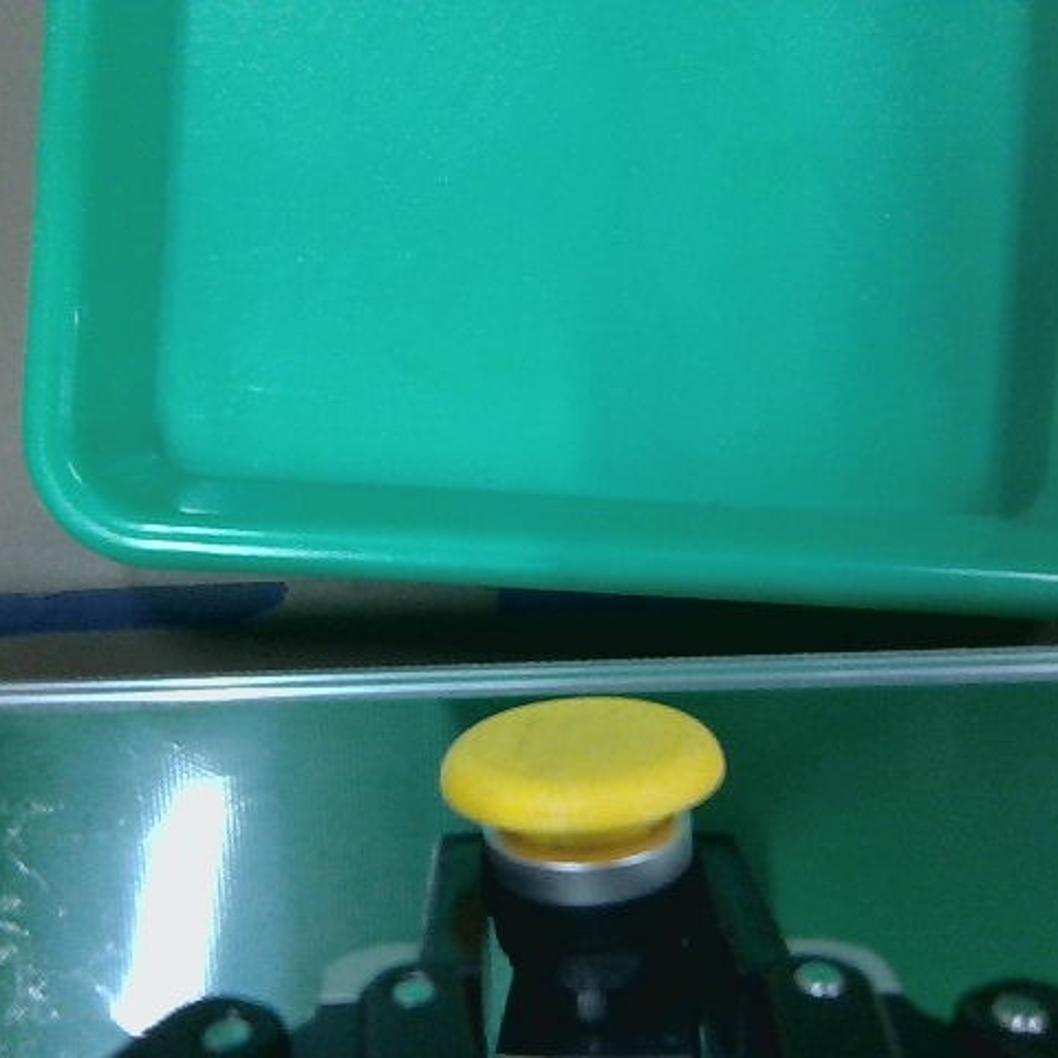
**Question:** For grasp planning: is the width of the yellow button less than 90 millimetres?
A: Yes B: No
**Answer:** A

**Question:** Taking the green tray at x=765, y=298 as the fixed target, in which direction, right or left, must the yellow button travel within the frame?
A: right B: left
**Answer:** A

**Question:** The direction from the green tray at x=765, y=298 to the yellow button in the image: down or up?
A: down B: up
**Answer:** A

